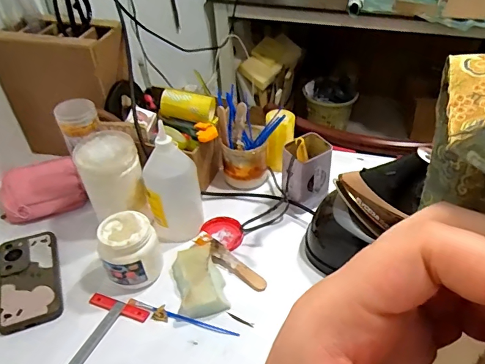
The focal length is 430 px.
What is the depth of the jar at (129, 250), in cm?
61.3
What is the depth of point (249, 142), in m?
0.739
